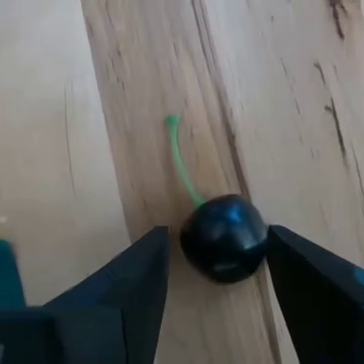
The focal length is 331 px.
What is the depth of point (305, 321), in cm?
7.9
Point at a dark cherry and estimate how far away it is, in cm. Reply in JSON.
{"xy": [224, 243], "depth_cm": 9.3}
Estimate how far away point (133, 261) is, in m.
0.078
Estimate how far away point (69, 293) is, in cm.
6.4
